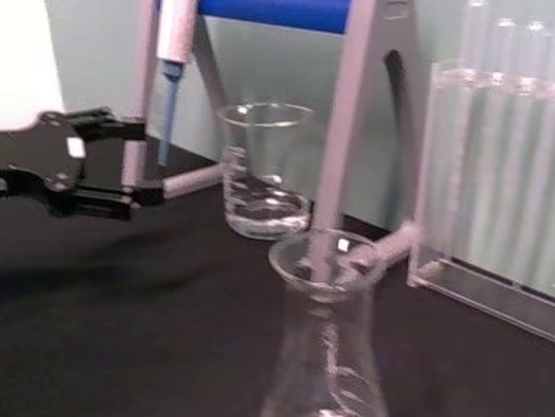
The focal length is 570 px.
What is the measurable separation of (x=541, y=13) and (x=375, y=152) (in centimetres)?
20.5

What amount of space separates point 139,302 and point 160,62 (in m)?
0.249

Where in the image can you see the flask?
(326, 416)

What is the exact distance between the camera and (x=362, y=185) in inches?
23.45

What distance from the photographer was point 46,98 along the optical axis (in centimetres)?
109.1

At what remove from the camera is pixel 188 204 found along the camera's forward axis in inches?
25.35

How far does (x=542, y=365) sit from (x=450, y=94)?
0.209 metres

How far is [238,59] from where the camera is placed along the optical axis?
697 mm

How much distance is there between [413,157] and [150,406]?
0.296m

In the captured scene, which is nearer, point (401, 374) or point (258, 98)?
point (401, 374)

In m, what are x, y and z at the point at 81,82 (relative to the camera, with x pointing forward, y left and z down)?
(1.027, 0.332, -0.212)

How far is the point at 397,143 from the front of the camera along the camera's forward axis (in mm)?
546

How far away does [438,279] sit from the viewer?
0.474 m

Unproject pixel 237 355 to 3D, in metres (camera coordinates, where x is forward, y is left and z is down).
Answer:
(0.396, 0.028, 0.103)

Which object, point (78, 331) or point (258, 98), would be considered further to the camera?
point (258, 98)

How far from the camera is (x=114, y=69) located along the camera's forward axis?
3.034 ft

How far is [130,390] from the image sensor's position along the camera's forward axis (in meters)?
0.367

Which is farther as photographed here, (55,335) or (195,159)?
(195,159)
